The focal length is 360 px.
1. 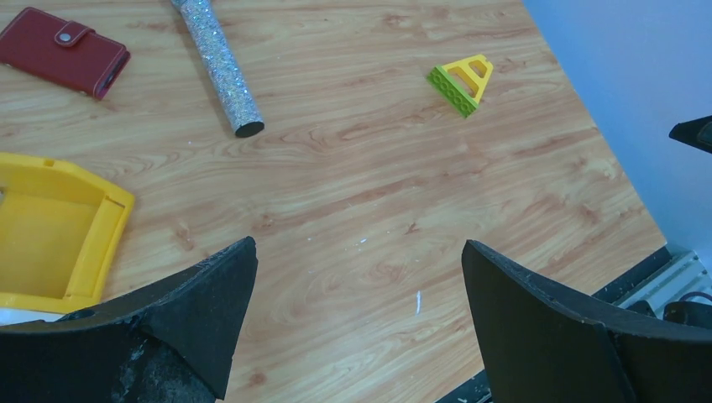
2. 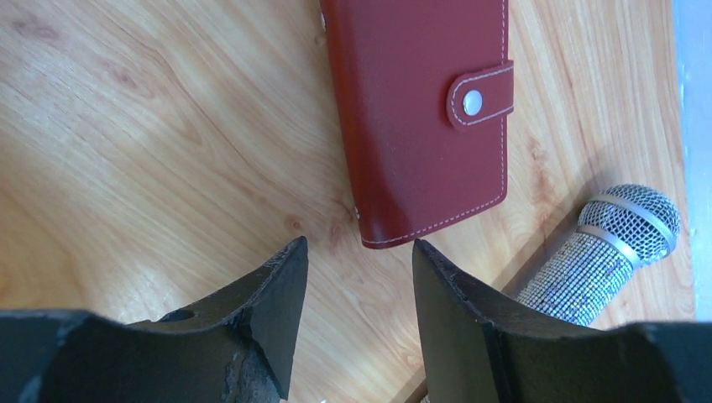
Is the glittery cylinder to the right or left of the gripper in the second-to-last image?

left

